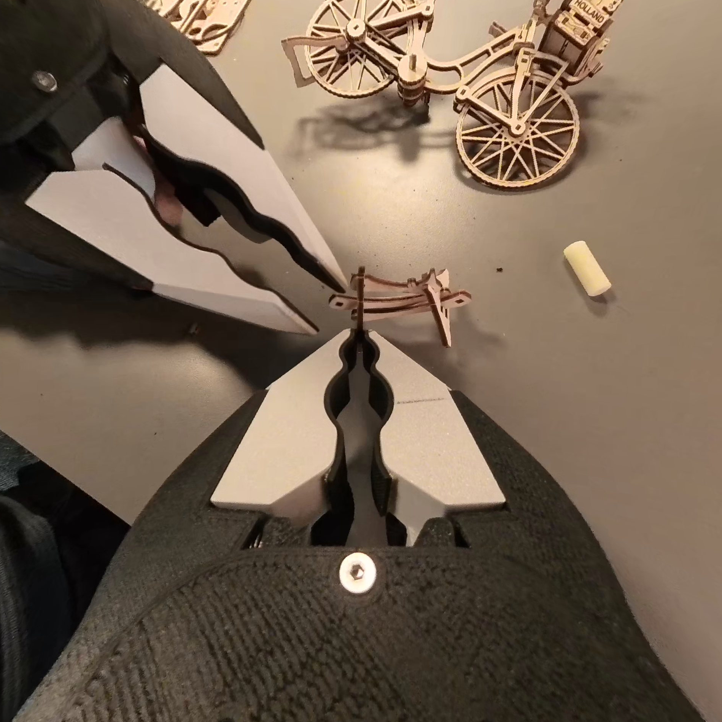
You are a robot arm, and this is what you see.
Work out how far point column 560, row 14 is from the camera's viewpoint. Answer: ~0.157 m
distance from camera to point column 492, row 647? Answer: ~0.042 m
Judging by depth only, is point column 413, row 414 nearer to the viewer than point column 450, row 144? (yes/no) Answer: yes
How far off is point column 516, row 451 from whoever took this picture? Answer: ~0.076 m
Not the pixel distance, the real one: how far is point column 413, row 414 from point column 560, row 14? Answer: ~0.222 m
